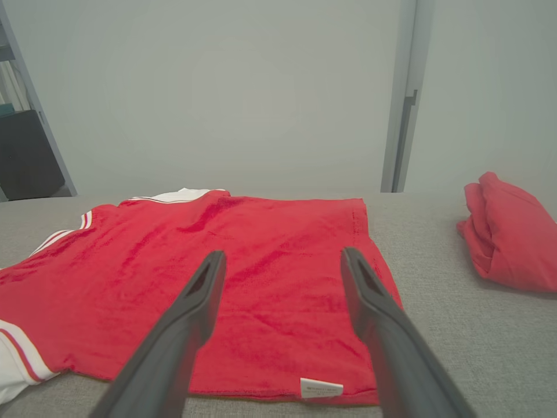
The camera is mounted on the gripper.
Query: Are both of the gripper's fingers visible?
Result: Yes, both are visible.
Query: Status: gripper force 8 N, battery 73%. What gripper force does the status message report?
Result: 8 N
Query: Camera distance of the hem @ (x=256, y=398)?
Result: About 188 mm.
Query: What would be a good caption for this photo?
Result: A robot gripper reaches over a red garment with white trim spread on a grey surface.
Query: i need the depth for the white label @ (x=321, y=387)
Result: About 179 mm.
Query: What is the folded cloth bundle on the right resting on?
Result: A grey surface.
Query: Of the two, the spot at (x=524, y=172) and the spot at (x=466, y=287), which one is farther back?
Result: That would be the spot at (x=524, y=172).
